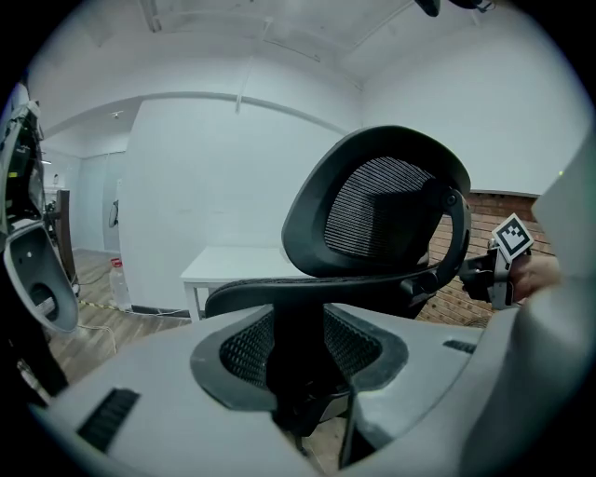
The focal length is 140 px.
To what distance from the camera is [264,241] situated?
1311 mm

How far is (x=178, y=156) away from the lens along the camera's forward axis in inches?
34.54

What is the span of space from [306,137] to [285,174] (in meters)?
0.48

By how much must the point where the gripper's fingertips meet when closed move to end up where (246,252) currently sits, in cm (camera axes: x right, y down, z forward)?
(-43.4, 6.7, 97.2)

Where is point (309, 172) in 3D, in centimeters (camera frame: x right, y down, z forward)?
(10.3, -65.4, 135.8)

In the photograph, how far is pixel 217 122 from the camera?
93.8cm

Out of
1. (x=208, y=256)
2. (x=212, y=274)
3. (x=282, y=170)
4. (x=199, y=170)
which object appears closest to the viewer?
(x=212, y=274)

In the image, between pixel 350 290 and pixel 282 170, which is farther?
pixel 282 170

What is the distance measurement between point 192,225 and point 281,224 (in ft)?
2.66

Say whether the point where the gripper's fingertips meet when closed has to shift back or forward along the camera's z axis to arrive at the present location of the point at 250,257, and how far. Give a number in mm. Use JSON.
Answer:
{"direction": "forward", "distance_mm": 864}

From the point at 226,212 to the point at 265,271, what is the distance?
2.294 ft

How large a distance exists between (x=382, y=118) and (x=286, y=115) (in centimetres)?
108.2

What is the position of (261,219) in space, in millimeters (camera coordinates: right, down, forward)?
(-352, -162, 1263)

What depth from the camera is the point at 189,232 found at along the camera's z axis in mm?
1035

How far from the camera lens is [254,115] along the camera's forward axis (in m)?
1.04

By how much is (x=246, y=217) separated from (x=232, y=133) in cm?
77.7

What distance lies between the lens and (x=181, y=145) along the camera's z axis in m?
0.86

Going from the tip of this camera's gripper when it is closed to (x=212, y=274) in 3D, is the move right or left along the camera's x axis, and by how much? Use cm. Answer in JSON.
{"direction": "left", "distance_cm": 44.8}

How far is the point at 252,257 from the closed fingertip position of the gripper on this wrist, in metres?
0.94

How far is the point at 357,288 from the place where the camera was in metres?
0.10

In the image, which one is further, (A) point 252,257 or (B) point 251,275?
(A) point 252,257

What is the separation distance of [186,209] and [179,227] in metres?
0.17

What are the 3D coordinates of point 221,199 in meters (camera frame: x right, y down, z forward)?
(-0.673, -0.319, 1.098)

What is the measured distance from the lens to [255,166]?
1.15m

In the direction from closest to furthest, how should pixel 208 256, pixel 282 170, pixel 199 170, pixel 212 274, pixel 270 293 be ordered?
pixel 270 293, pixel 212 274, pixel 208 256, pixel 199 170, pixel 282 170

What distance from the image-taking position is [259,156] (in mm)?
1146

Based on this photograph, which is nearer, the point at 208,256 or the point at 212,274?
the point at 212,274
